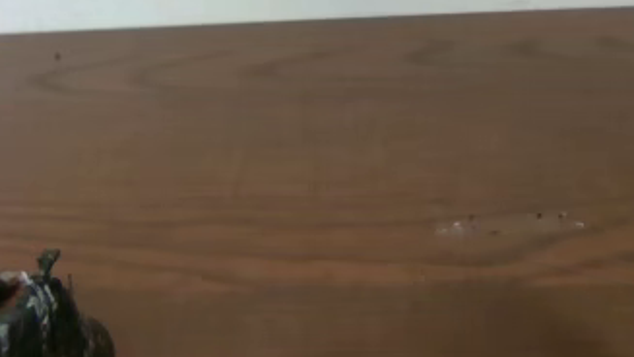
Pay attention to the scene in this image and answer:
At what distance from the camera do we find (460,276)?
0.323 meters

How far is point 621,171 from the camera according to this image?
1.209 feet

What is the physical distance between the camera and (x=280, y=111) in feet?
1.559

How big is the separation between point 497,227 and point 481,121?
10.8 centimetres

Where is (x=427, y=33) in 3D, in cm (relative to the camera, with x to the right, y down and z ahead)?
(10.0, -13.0, 54.9)

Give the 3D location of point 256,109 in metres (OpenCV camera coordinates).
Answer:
(-0.044, -0.053, 0.482)

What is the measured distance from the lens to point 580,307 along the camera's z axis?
0.297 metres

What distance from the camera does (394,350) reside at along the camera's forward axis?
295mm

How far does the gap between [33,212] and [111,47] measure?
0.237 m

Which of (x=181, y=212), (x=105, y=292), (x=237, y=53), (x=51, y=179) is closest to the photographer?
(x=105, y=292)

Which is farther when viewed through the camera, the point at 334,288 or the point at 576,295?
the point at 334,288

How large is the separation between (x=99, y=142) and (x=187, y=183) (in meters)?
0.095

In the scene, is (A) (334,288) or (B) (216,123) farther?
(B) (216,123)

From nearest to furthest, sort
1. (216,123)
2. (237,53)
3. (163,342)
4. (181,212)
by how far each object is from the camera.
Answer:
(163,342), (181,212), (216,123), (237,53)

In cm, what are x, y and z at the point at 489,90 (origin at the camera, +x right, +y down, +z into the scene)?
(13.1, -6.7, 46.1)

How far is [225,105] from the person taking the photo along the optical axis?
49.0 cm

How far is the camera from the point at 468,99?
0.455 metres

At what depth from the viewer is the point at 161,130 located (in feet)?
1.551

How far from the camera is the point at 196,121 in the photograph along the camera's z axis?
47.7cm

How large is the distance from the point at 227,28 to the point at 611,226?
1.341 feet

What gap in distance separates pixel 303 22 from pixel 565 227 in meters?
0.349

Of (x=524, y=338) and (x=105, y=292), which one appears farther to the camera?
(x=105, y=292)

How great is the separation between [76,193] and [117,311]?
116mm
